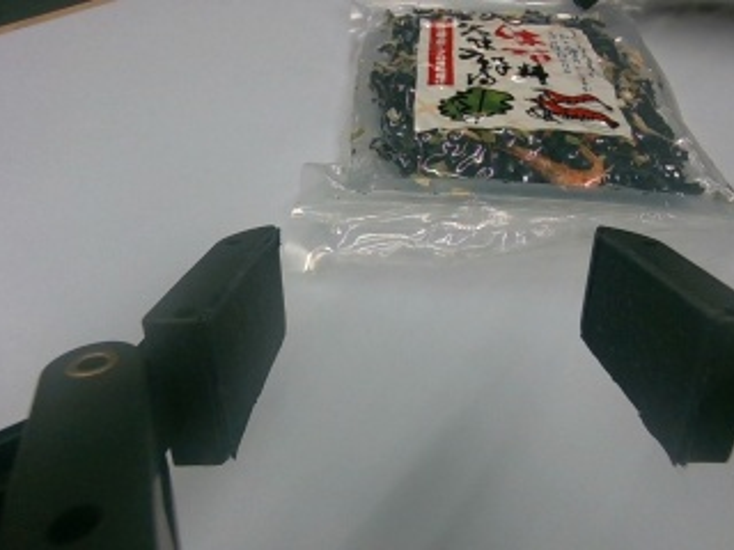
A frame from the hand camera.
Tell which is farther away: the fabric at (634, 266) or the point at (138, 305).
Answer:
I can't tell, because I don't see any fabric.
For this image, is the camera closer to the bag at (526, 104) or not, when compared with the point at (134, 115)?
Answer:
Yes.
